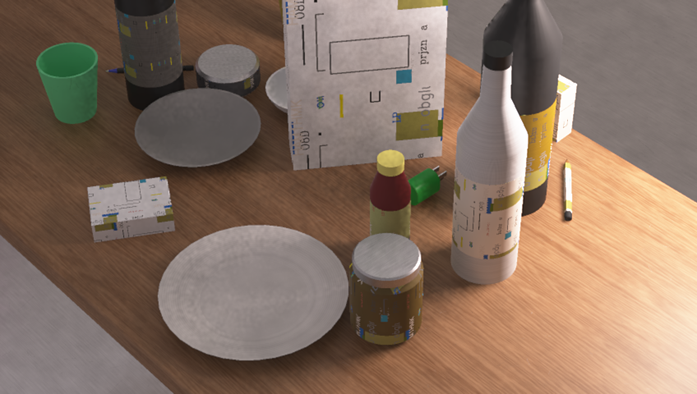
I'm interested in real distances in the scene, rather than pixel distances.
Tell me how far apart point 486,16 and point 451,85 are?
1.330 metres

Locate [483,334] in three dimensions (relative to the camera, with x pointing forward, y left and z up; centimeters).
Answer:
(159.2, -14.8, -15.1)

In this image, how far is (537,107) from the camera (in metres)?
1.629

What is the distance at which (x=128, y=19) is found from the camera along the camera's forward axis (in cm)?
180.4

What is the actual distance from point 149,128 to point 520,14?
53.1 centimetres

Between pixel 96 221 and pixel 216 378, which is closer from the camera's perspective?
pixel 216 378

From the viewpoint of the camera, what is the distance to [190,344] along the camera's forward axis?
1.563m

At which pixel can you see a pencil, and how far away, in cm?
(567, 191), 175.6 cm

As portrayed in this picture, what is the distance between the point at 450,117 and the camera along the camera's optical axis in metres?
1.880

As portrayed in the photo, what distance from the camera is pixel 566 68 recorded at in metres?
3.078

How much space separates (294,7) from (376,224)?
0.262 metres

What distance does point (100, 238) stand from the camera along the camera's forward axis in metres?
1.707

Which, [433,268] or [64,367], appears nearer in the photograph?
[433,268]

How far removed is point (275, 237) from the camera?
169.2 cm

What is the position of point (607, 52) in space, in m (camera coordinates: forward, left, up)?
(3.121, -0.558, 0.312)

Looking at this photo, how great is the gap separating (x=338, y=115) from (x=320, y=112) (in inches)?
0.91

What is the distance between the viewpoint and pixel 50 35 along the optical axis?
2.028 metres

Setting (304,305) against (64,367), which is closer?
(304,305)

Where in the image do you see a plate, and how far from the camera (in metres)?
[197, 127], 1.864 metres
